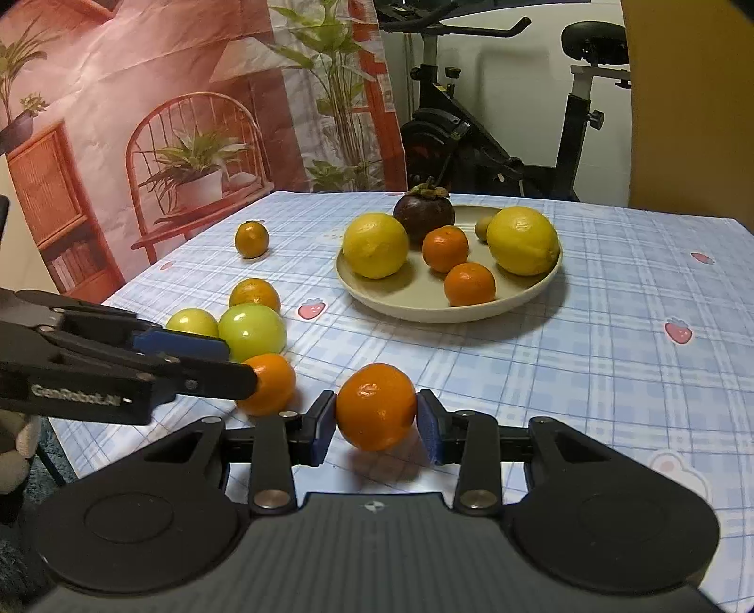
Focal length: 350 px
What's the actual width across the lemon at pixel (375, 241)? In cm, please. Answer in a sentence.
The width of the lemon at pixel (375, 241) is 5.5 cm.
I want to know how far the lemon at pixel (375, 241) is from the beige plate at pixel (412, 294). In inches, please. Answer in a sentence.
The lemon at pixel (375, 241) and the beige plate at pixel (412, 294) sit about 2.0 in from each other.
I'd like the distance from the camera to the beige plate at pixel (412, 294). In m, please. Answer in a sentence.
The beige plate at pixel (412, 294) appears at a camera distance of 0.280 m.
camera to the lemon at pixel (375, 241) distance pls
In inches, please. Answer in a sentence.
Along the camera's viewing axis, the lemon at pixel (375, 241) is 10.8 in out.
